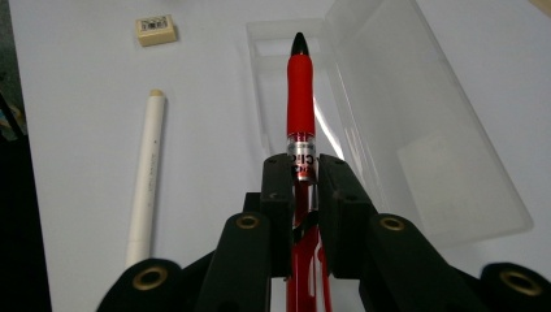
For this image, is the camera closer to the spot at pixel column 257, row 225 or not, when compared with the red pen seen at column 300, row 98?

yes

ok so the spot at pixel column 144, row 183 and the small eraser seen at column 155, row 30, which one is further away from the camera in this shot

the small eraser seen at column 155, row 30

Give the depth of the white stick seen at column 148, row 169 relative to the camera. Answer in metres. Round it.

0.20 metres

